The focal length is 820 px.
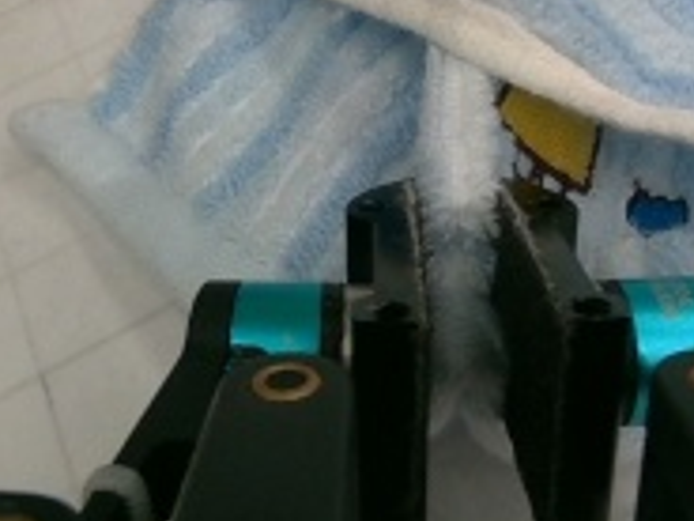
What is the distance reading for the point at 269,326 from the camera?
0.083 metres

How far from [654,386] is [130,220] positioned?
3.50 inches

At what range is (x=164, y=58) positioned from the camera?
5.70 inches

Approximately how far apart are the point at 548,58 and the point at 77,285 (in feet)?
0.269

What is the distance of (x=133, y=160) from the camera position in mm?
137

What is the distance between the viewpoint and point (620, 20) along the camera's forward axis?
108mm

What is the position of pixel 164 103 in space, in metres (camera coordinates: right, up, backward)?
(-0.031, 0.027, -0.139)

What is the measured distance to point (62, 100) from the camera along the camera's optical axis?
153 millimetres

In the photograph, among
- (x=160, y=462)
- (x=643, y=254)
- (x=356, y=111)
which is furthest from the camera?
(x=356, y=111)

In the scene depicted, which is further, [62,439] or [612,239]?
[62,439]

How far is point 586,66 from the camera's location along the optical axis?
0.105 meters

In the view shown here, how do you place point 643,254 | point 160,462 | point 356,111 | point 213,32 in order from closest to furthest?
1. point 160,462
2. point 643,254
3. point 356,111
4. point 213,32

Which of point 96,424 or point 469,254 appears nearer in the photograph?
point 469,254

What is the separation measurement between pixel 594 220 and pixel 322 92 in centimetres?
4.7

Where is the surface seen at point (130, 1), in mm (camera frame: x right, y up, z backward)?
(-43, 51, -161)

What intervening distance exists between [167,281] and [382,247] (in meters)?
0.048

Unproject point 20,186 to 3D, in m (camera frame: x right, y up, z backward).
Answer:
(-0.058, 0.013, -0.146)

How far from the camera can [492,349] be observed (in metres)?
0.095

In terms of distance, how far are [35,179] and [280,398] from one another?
96 millimetres

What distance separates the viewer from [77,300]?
133 mm

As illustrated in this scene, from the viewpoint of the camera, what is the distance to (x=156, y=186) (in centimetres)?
12.9

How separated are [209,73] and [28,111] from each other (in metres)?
0.039
